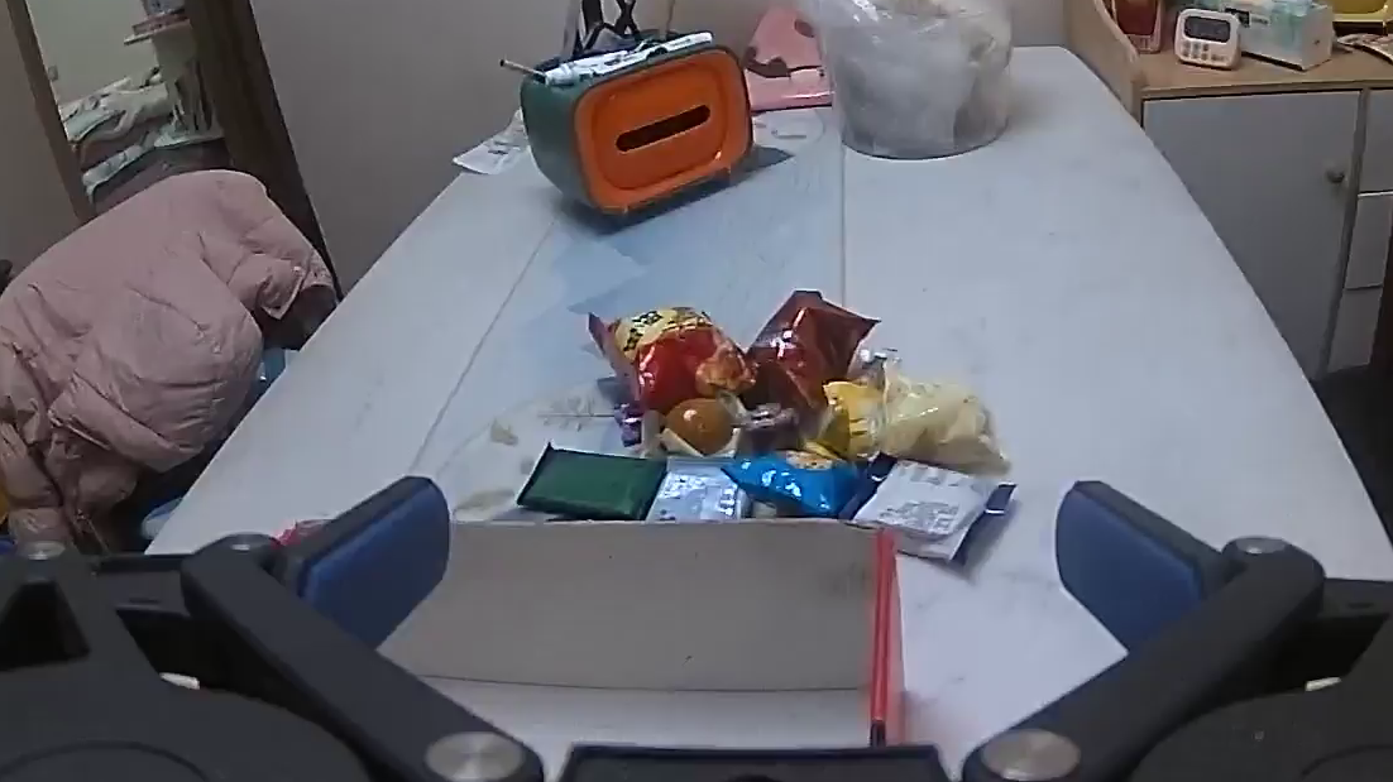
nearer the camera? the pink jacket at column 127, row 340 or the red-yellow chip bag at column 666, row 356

The red-yellow chip bag, it seems.

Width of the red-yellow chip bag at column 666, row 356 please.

Around 8.2 centimetres, I'd say.

